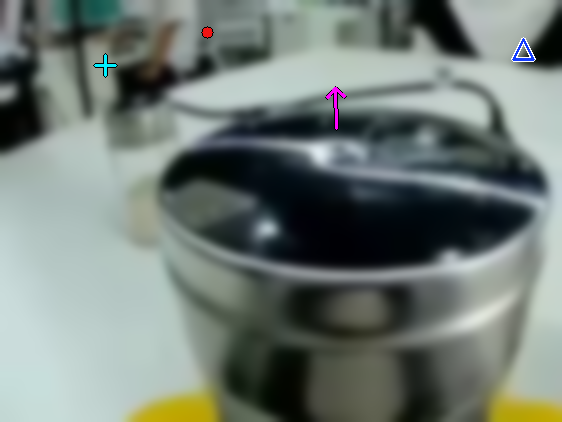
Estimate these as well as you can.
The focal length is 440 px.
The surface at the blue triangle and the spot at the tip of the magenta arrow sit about 0.64 m from each other.
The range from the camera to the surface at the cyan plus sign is 1.99 m.
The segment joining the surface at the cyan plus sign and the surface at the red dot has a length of 0.66 m.
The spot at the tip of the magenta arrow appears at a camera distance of 0.64 m.
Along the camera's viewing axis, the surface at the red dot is 2.36 m out.
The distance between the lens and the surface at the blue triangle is 0.93 m.
